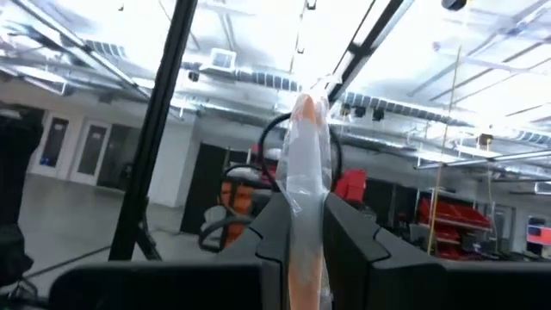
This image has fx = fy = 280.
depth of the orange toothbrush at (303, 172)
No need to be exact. 10 cm
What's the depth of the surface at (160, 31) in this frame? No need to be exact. 346 cm
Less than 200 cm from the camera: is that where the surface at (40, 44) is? no
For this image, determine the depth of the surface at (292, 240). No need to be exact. 9 cm
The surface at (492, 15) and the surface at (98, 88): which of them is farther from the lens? the surface at (98, 88)
